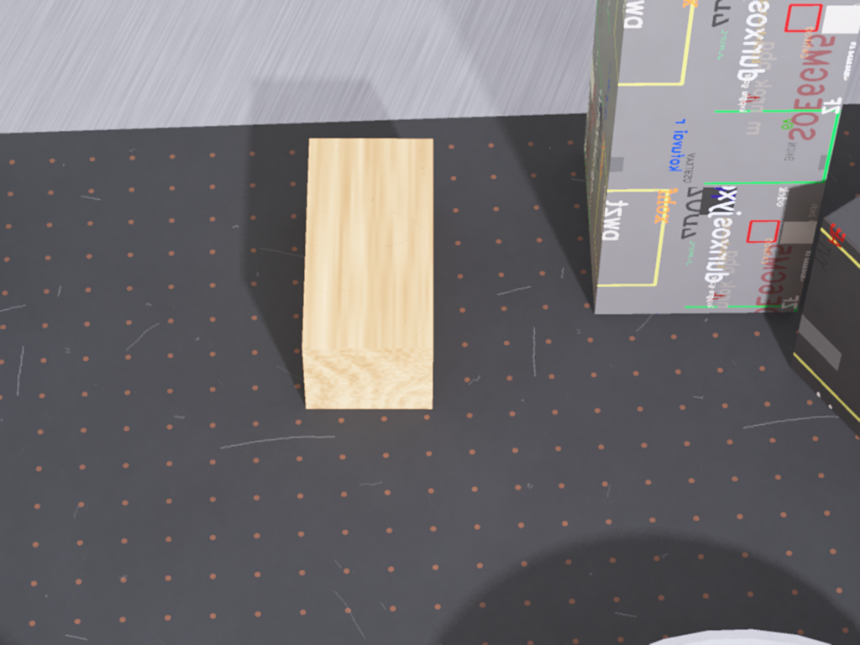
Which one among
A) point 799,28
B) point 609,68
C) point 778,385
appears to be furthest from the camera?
point 778,385

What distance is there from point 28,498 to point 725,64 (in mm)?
269

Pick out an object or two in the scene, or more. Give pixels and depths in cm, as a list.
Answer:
- block (369, 274): 85.6 cm

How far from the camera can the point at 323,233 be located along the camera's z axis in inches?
34.07

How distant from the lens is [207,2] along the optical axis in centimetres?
97.3

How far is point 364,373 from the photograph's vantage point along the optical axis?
2.795ft

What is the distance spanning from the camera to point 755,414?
86.9 centimetres

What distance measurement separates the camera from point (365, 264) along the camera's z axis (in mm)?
858

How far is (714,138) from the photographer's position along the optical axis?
812 millimetres

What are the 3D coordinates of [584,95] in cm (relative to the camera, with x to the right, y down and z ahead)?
(5.7, -8.4, 94.8)

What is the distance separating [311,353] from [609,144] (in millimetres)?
119

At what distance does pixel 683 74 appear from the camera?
2.577 feet

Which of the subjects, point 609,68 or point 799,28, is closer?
point 799,28

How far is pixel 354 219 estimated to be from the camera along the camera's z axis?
34.20 inches

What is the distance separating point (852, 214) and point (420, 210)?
0.150m

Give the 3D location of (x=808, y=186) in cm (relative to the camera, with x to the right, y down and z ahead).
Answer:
(12.3, -4.4, 83.3)

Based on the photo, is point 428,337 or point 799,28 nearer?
point 799,28

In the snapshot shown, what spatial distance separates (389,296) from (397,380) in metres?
0.028
